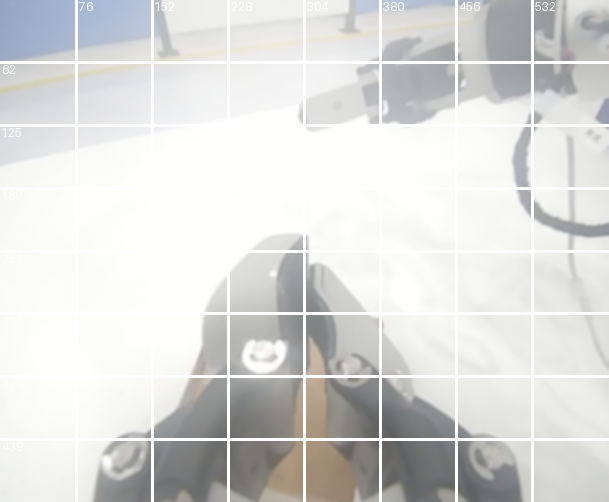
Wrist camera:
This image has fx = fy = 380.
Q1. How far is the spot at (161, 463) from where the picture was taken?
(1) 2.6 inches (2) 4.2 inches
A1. 1

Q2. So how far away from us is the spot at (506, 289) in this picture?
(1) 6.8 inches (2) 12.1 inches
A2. 2

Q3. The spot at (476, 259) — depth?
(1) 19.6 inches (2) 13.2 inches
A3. 2

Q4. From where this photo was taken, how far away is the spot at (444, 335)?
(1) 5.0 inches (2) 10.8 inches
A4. 2

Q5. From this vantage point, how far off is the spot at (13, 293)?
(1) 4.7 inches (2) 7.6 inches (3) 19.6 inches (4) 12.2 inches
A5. 4

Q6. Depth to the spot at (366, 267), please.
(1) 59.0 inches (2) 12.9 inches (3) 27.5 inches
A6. 2

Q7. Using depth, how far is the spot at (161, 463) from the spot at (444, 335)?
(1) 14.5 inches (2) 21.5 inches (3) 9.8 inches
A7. 3

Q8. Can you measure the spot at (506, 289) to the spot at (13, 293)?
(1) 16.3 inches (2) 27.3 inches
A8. 1

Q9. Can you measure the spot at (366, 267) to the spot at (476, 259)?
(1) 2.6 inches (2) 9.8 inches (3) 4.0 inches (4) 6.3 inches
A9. 3

